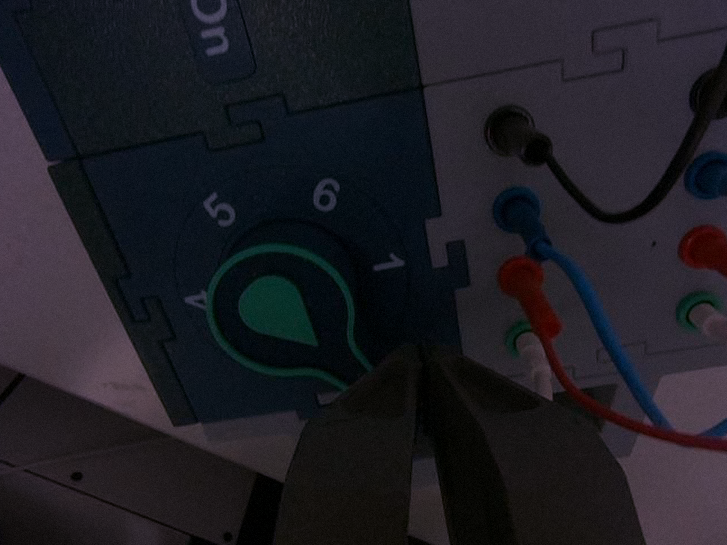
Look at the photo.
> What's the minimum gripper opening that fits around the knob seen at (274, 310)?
4.1 centimetres
